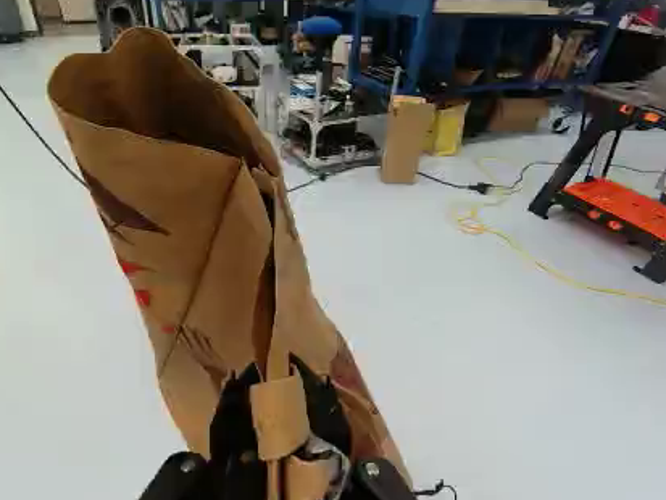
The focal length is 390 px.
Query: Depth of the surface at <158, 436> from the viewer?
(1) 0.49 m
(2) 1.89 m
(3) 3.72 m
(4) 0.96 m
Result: (4)
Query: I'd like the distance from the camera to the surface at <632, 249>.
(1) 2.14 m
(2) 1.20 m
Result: (1)
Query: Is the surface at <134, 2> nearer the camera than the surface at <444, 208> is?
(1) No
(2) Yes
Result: (1)
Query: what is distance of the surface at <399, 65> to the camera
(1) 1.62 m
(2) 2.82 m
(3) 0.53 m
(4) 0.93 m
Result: (2)
